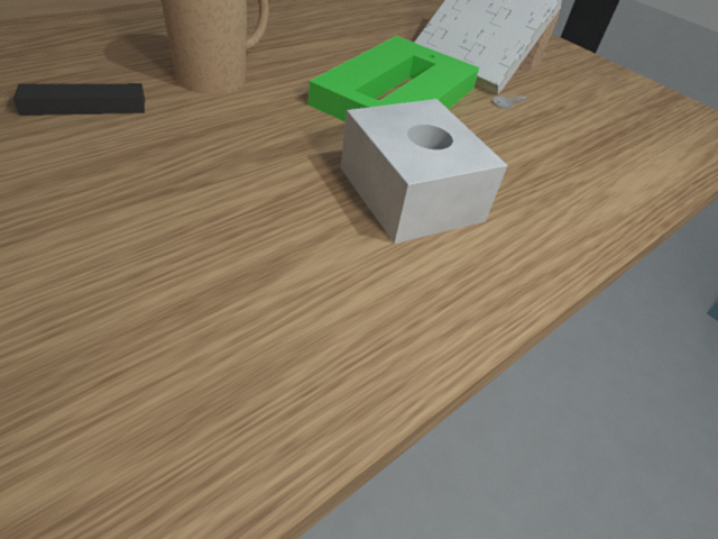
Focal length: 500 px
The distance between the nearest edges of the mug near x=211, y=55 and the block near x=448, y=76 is 7.3 cm.
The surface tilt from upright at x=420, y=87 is 90°.
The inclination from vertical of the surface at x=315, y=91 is 1°.
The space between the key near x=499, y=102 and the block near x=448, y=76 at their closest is 2.9 cm.
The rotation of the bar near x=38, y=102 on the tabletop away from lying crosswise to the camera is 15°.
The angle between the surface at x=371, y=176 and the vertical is 0°.
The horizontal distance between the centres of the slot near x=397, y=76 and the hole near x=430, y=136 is 16.6 cm.
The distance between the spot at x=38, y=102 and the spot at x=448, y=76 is 39.5 cm.
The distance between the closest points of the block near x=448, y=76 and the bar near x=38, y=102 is 15.7 cm.
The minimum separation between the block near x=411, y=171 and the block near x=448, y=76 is 1.5 cm.
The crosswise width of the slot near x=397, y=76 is 2.9 cm.
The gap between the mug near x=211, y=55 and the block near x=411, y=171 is 16.0 cm.
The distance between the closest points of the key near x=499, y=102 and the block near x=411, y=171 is 14.5 cm.
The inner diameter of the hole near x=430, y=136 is 3.7 cm.
